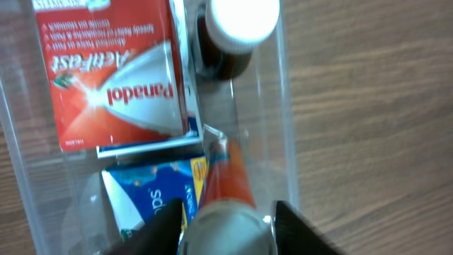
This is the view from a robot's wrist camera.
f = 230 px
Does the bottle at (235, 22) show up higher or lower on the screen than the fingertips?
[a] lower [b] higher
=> [b] higher
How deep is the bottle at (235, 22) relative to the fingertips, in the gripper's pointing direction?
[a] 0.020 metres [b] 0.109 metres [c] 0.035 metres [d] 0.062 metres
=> [c] 0.035 metres
